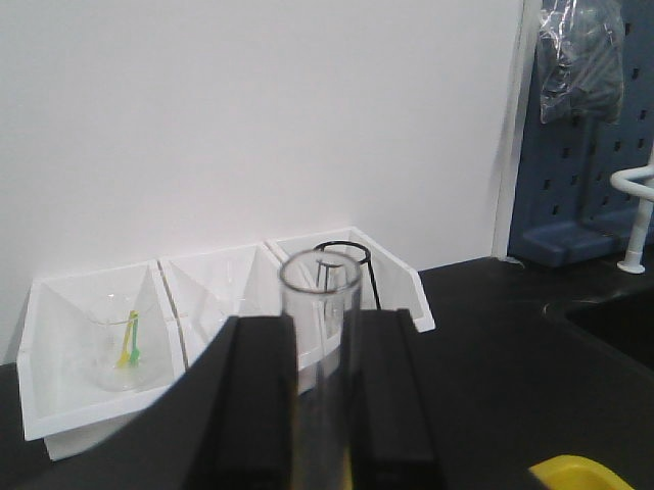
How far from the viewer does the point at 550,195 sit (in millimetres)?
967

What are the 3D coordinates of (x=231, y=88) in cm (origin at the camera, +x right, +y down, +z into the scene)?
(-11.4, -18.3, 68.3)

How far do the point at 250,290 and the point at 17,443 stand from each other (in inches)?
13.50

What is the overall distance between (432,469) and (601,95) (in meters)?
0.932

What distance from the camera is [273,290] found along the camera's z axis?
0.715m

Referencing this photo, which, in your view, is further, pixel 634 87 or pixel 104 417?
pixel 634 87

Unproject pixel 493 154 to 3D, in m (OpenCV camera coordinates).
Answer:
(0.320, -0.125, 0.912)

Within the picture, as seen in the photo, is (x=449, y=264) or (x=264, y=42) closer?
(x=264, y=42)

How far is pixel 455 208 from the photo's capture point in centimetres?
91.9

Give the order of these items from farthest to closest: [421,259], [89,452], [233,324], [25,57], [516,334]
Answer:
[421,259], [516,334], [25,57], [233,324], [89,452]

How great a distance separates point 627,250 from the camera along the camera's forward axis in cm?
92.9

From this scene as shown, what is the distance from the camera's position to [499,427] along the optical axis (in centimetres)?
56.3

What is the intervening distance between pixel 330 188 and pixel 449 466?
73.7 cm

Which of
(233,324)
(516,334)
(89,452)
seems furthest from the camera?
(516,334)

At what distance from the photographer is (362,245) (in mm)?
723

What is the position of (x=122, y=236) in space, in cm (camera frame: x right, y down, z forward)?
(-26.4, 1.7, 68.9)

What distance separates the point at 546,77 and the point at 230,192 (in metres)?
0.536

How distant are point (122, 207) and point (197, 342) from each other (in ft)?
0.707

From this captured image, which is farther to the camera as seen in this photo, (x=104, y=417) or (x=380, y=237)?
(x=380, y=237)

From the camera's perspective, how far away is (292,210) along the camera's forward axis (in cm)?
78.4

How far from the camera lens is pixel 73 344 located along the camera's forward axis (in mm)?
666

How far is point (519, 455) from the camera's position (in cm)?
53.1

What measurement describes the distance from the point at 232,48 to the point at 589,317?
664 mm
